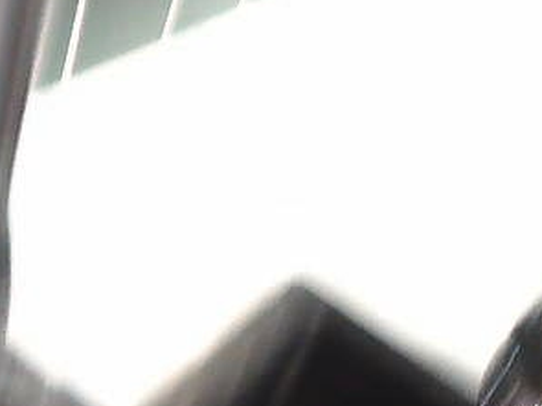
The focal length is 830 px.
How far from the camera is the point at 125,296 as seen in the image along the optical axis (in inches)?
15.27

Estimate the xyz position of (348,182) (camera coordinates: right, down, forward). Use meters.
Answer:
(0.048, -0.012, 0.520)

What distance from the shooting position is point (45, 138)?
0.40m

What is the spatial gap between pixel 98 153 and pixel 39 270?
0.09 meters

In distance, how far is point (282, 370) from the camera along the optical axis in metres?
0.48

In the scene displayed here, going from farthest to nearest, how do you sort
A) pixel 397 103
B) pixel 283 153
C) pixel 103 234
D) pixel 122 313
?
pixel 397 103, pixel 283 153, pixel 103 234, pixel 122 313

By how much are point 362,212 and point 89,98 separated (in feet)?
0.59

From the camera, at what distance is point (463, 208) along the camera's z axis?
0.54 m

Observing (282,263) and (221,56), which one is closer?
(282,263)

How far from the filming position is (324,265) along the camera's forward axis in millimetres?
448

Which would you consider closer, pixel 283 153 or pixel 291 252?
pixel 291 252

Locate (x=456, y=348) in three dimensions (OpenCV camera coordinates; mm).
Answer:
(99, 77, 441)

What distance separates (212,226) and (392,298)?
105 mm

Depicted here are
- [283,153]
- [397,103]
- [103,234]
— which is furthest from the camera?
[397,103]

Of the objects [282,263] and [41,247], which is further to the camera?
[282,263]

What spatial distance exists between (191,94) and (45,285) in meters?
0.18

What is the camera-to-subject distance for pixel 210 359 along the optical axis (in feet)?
1.22

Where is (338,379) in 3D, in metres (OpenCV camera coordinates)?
(0.040, 0.104, 0.483)

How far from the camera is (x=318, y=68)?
612 millimetres

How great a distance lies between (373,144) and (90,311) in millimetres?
257

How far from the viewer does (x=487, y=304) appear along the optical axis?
1.569 feet

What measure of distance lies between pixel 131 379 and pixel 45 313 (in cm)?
5.0

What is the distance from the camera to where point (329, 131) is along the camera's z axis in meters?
0.56
